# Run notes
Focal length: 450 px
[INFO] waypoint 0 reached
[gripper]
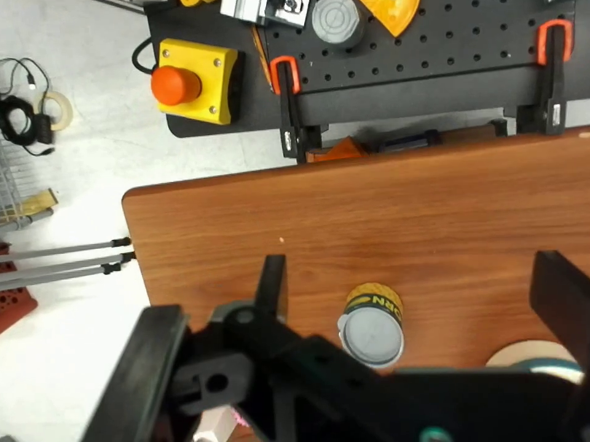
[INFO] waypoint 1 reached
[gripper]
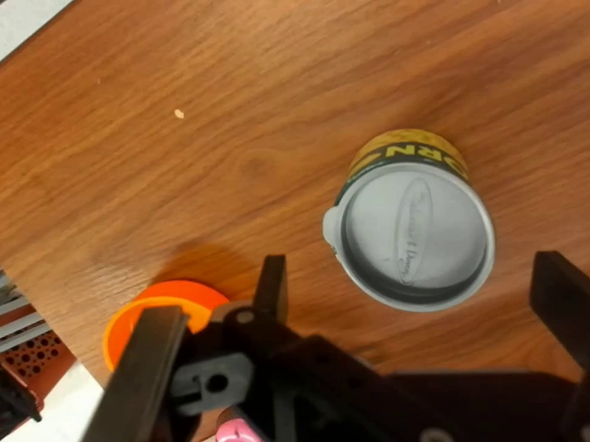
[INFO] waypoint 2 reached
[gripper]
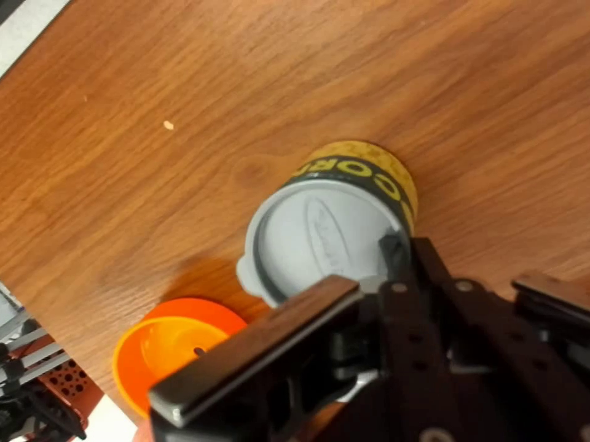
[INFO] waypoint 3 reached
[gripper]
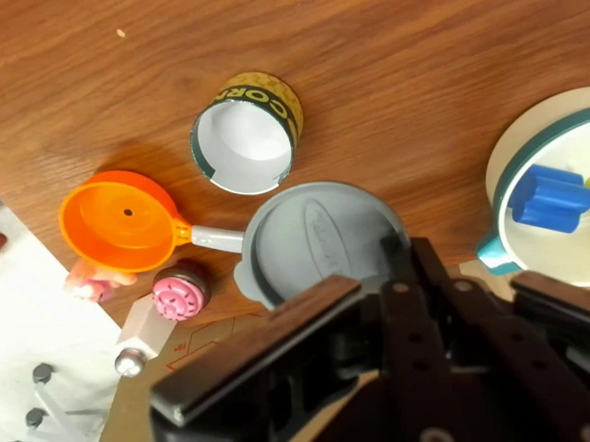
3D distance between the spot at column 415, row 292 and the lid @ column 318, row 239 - 71mm
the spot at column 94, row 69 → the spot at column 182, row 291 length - 181mm
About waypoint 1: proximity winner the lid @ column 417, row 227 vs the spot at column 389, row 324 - the lid @ column 417, row 227
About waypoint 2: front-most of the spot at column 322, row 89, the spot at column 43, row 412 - the spot at column 322, row 89
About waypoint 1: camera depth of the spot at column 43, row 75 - 263mm
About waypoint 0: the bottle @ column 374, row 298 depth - 461mm
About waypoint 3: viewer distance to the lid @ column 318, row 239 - 189mm
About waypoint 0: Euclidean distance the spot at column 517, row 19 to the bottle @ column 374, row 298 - 314mm
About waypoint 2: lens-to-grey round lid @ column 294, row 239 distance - 191mm
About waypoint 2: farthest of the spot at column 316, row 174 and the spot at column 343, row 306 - the spot at column 316, row 174
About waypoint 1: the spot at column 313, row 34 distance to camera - 216mm
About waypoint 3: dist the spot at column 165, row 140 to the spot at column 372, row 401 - 298mm
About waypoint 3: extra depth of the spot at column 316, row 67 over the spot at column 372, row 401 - 209mm
